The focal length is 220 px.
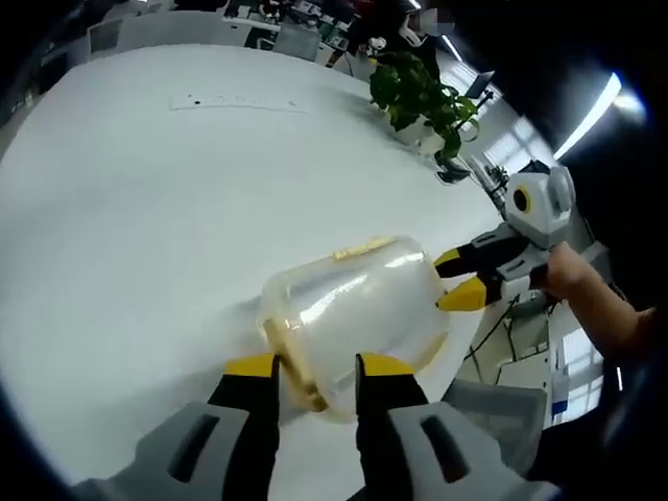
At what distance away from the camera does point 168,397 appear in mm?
99

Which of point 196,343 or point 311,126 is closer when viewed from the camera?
point 196,343

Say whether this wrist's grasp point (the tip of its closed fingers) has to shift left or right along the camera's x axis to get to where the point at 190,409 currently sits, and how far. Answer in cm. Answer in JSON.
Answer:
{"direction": "left", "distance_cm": 4.3}

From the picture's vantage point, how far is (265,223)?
219 mm

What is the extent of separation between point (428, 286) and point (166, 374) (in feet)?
0.76

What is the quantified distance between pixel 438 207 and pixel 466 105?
357mm

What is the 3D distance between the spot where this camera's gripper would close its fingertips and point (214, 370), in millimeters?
91

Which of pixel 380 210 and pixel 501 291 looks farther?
pixel 380 210

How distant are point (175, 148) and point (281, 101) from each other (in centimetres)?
26.6

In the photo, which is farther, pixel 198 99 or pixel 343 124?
pixel 343 124

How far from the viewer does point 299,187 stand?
0.896 ft

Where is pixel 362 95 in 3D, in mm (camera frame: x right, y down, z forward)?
(144, -669, 765)

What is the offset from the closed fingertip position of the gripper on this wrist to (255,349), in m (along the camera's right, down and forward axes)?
(-0.057, 0.027, 0.034)

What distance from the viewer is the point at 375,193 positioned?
37.7cm

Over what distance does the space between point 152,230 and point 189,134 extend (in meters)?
0.15

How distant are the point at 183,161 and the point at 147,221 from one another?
8.6cm

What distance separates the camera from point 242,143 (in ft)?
0.83

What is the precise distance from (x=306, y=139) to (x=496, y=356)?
3.48 meters

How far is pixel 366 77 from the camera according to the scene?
1.00 meters

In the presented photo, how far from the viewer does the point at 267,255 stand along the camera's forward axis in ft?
0.67

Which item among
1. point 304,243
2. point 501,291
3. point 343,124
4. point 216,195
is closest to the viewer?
point 501,291

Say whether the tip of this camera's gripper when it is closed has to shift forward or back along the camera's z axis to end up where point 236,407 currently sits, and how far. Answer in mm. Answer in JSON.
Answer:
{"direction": "back", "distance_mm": 67}

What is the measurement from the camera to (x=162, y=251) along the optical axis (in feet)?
0.48

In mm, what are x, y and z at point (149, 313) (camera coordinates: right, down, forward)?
(-134, 46, 120)

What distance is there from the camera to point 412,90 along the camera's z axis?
44.5cm

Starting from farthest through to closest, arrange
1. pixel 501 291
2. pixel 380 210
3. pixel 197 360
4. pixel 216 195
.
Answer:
pixel 380 210
pixel 216 195
pixel 501 291
pixel 197 360

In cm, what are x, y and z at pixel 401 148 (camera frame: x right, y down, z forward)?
(22.9, -32.9, 62.3)
